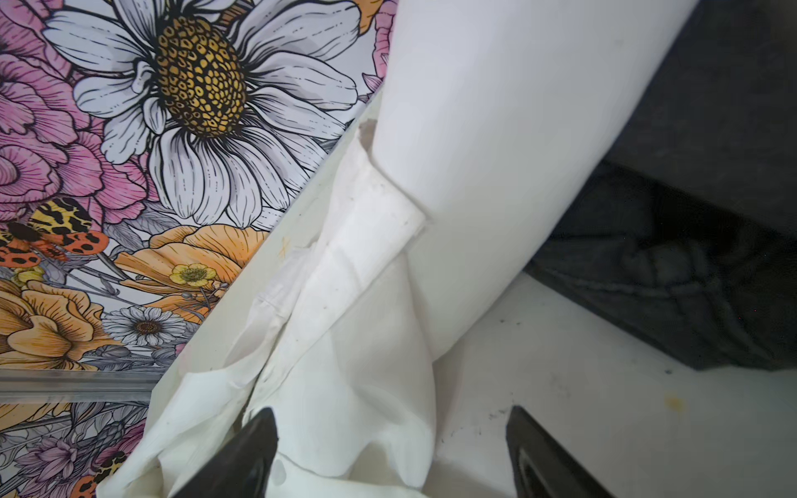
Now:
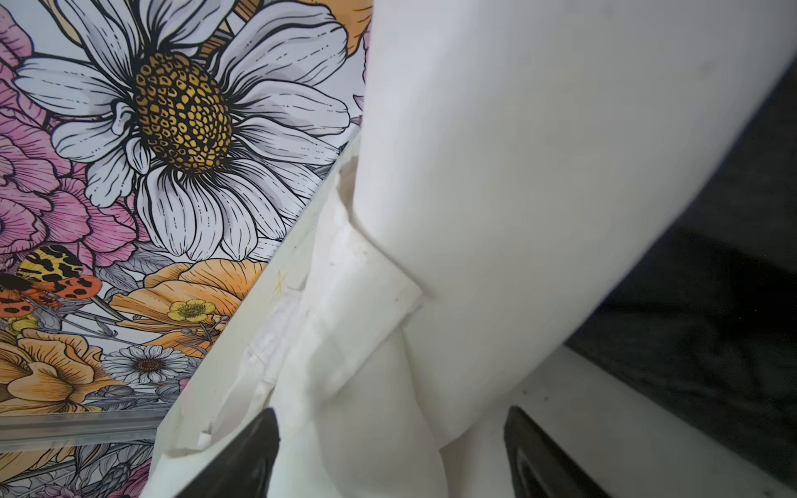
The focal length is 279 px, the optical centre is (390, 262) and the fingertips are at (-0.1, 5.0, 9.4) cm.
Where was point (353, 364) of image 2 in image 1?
[365, 282]
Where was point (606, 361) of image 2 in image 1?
[561, 277]
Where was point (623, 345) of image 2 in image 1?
[572, 261]
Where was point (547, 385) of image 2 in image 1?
[519, 313]
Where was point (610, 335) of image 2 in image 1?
[565, 255]
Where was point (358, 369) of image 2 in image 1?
[368, 287]
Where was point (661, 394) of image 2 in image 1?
[598, 295]
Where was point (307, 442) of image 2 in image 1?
[324, 350]
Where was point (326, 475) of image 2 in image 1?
[340, 377]
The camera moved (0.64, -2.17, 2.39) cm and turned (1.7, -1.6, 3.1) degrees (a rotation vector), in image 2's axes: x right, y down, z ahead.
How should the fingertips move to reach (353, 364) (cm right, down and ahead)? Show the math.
Same point in image 1: (365, 282)
Lens distortion: small, but non-square pixels can throw off triangulation
Depth ≈ 9.7 cm
Right of the camera ≈ -1.3 cm
Down from the camera ≈ 3.3 cm
Offset = (right, down, depth) - fingertips = (-1.3, 3.3, 9.7) - (-0.1, 5.0, 9.4) = (-1.2, -1.7, 0.3) cm
Would the fingertips close on that exact spot? maybe
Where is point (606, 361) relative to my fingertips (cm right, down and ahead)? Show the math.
Same point in image 1: (561, 277)
Lens distortion: small
Corrected for the turn = (561, 277) rotated by (-1.7, 1.6, -3.1) degrees = (573, 276)
Disparity in y = 276 - 361 = -85 px
Pixels from centre = 276 - 262 = 14 px
Depth = (focal length * move down - pixels from centre * move ahead) / disparity = (279 * (-2.17) - 14 * 2.39) / (-85) = (-605.43 - 33.46) / (-85) = -638.89 / (-85) = 7.5 cm
Right of the camera ≈ 5.8 cm
Down from the camera ≈ 2.5 cm
Offset = (right, down, depth) - fingertips = (5.8, 2.5, 7.5) - (-0.1, 5.0, 9.4) = (5.9, -2.5, -1.9) cm
Would the fingertips close on that exact spot? no
